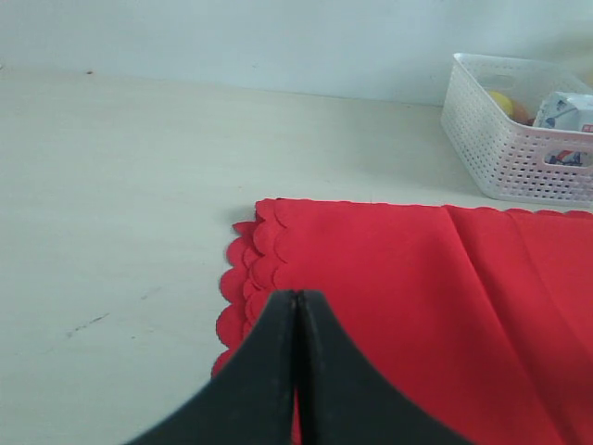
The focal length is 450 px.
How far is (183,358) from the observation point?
29.3cm

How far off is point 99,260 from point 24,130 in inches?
9.36

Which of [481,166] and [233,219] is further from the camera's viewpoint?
[481,166]

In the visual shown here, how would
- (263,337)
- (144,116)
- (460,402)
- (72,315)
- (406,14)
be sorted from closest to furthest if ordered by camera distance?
1. (263,337)
2. (460,402)
3. (72,315)
4. (144,116)
5. (406,14)

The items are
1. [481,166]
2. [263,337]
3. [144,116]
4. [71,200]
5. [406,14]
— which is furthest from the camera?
[406,14]

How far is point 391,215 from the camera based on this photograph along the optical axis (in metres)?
0.416

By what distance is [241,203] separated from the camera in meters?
0.435

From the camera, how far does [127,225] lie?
1.284 ft

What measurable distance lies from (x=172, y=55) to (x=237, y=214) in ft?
1.069

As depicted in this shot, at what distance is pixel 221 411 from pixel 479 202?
467 millimetres

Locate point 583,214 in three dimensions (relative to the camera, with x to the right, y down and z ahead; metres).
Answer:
(0.303, 0.013, 0.484)

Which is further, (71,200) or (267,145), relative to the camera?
(267,145)

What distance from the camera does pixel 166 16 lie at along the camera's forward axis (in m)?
0.604

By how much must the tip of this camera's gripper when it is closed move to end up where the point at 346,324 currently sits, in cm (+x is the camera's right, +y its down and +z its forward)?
(3.5, 5.3, 19.8)

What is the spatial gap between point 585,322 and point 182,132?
0.434 m

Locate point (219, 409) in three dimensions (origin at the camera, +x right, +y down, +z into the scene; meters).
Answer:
(-0.011, 0.030, 0.066)

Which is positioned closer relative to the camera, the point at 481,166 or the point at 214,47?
the point at 481,166

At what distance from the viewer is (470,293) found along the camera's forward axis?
1.127 feet

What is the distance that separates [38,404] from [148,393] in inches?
2.35

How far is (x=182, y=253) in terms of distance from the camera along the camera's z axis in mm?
371

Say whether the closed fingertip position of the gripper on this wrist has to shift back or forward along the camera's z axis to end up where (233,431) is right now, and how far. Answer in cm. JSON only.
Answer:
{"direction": "back", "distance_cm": 6.0}

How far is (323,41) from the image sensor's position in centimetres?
62.8

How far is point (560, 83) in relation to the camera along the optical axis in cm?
59.4

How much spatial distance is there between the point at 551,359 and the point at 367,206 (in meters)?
0.187

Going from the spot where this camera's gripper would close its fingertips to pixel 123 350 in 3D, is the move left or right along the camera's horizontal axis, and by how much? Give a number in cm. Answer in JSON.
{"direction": "left", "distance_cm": 11.0}

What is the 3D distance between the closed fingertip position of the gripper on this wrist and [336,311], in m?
0.213

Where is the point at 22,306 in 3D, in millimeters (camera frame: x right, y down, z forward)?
(-184, 71, 313)
